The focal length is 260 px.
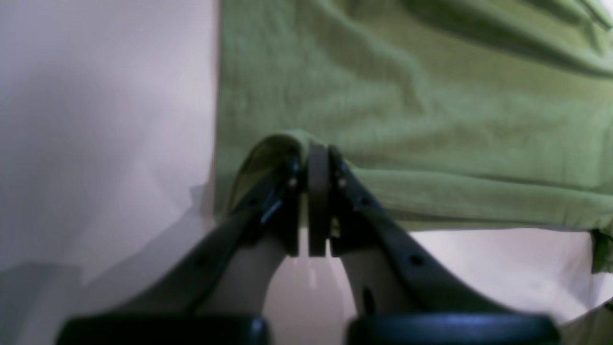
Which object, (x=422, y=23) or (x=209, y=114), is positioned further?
(x=422, y=23)

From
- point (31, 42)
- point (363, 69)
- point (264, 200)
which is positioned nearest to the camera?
point (264, 200)

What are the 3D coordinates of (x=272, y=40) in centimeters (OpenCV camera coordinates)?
(-2.8, -9.6, 18.4)

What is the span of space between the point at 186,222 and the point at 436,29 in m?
0.264

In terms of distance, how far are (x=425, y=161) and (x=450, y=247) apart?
76 mm

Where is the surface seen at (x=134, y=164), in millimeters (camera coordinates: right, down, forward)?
(-103, -6, 151)

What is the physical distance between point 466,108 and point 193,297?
0.860 feet

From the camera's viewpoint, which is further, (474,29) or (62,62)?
(474,29)

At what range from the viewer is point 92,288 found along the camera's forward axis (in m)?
0.141

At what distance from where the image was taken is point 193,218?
0.158 meters

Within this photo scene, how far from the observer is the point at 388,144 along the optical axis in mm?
206

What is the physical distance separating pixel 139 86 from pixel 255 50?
3.00 inches

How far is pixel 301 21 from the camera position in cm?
19.3

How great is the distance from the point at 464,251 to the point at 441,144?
94 mm

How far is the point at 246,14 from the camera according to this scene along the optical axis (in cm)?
17.9

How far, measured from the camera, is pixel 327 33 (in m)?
0.199

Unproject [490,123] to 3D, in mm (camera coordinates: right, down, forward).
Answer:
(163, -47, 236)

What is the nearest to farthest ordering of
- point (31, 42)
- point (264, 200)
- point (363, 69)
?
point (264, 200)
point (31, 42)
point (363, 69)

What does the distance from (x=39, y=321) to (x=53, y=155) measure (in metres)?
0.087

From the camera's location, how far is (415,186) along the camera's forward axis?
0.656 ft

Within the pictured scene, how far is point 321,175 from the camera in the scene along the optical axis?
10.1cm

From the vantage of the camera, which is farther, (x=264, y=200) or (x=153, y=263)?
(x=153, y=263)

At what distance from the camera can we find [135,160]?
15.1 cm
